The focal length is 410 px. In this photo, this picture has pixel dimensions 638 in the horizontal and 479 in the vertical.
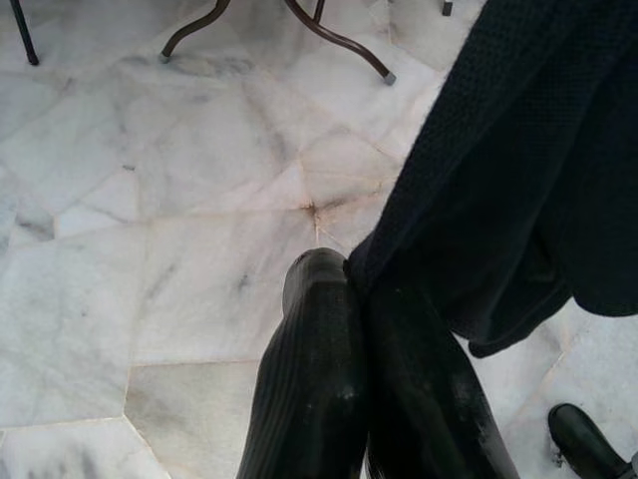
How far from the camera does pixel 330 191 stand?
2.786 ft

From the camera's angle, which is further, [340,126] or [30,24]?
[30,24]

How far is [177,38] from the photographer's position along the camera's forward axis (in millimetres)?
964

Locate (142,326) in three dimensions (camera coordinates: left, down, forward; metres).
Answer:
(0.337, 0.163, 0.745)

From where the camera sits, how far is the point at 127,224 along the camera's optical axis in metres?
0.834

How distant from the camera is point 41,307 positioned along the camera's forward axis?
0.765 m

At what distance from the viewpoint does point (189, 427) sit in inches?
26.18

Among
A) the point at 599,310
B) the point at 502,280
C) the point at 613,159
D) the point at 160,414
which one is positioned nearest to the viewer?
the point at 613,159

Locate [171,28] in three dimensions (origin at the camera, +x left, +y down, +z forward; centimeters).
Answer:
(40.9, -56.6, 107.9)

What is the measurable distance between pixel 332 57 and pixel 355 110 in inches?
7.06

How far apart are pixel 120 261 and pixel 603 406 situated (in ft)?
2.989

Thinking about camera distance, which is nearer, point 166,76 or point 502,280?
point 502,280

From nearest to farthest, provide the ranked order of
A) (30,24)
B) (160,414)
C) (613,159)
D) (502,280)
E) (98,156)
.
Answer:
(613,159)
(502,280)
(160,414)
(98,156)
(30,24)

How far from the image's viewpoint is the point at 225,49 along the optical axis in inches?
40.71

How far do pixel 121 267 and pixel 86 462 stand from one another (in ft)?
1.107

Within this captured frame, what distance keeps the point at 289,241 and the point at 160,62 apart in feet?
2.008

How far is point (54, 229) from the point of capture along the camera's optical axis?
0.834m

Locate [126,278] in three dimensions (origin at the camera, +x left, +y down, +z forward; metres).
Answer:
(0.387, 0.078, 0.786)

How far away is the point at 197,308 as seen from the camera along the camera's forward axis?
75.6 cm

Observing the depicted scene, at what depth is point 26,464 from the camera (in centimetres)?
64.9

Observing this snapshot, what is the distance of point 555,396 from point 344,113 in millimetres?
700

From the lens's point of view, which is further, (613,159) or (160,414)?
(160,414)

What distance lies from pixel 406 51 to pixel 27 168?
0.926 metres
